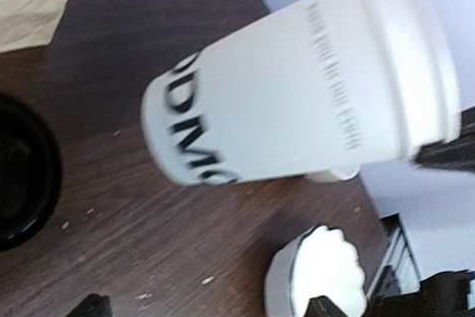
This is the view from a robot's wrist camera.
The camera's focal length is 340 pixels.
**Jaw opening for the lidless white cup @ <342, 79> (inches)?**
Around 2.6 in.

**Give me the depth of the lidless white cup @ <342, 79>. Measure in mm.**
Around 107 mm.

